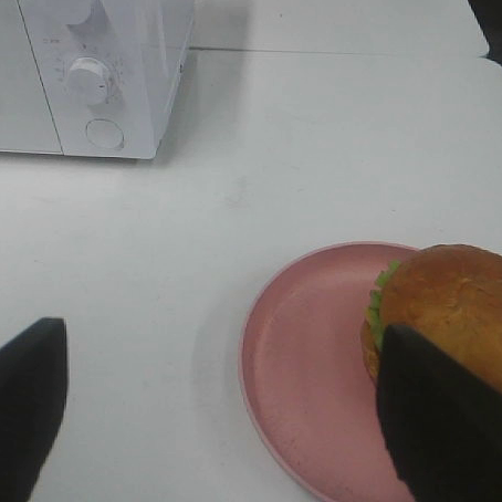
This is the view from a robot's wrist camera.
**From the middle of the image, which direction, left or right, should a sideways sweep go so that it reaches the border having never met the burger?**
Left

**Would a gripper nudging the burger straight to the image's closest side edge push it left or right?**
Right

